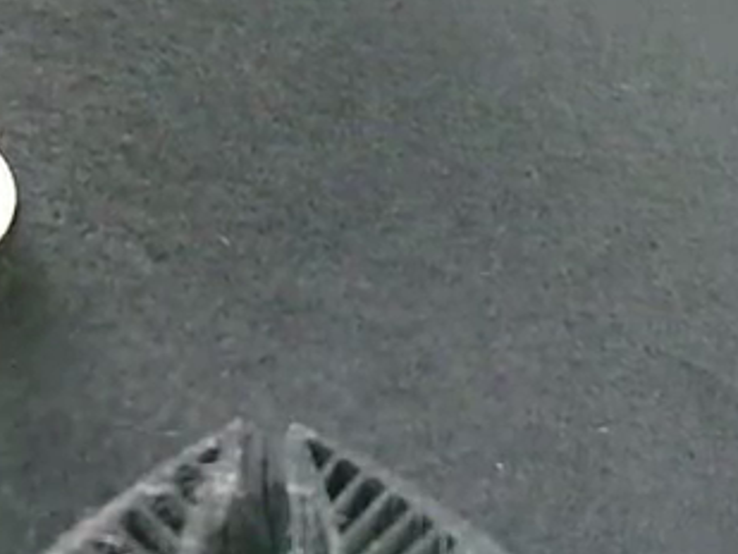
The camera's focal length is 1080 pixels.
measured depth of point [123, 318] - 20.8 centimetres
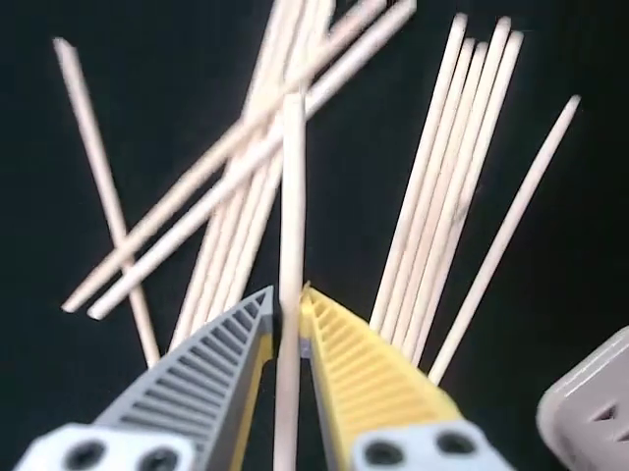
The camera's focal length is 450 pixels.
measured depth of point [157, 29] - 19.6 centimetres
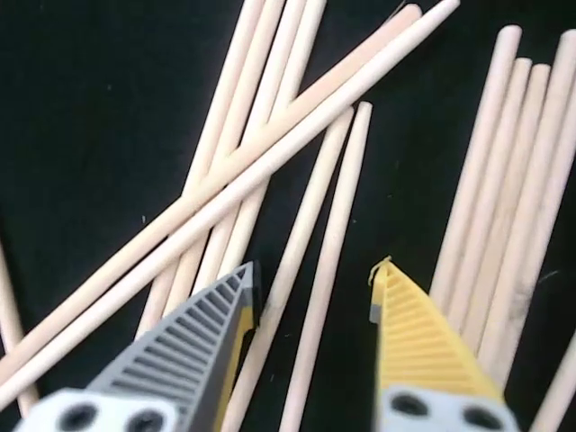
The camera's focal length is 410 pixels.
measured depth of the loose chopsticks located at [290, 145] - 12.4 centimetres
